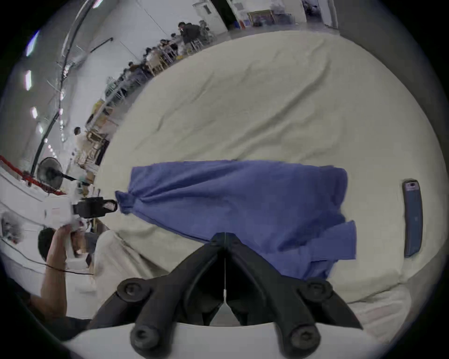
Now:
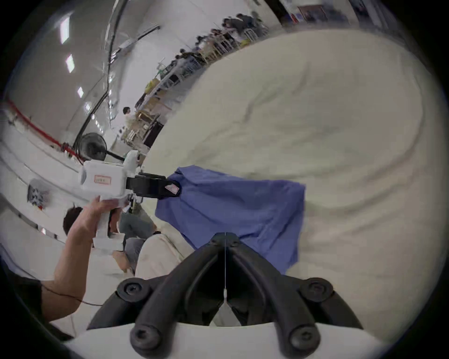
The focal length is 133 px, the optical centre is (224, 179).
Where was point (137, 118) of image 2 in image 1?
[87, 138]
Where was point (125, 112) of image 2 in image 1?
[76, 133]
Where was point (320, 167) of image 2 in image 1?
[194, 149]
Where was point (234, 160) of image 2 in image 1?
[148, 159]
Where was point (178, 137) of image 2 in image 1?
[118, 150]
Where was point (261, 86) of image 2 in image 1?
[174, 99]
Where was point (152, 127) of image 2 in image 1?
[101, 146]
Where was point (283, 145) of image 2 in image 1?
[175, 141]
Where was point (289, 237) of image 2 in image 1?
[172, 199]
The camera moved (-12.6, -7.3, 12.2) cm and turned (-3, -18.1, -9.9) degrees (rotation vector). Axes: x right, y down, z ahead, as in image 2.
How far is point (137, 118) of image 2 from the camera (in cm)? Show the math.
Match in image 1: (87, 138)
Lens distortion: too large to triangulate
Depth ~ 291.5 cm
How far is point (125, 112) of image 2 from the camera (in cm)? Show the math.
Match in image 1: (76, 133)
Lens distortion: too large to triangulate
Depth ~ 275.5 cm
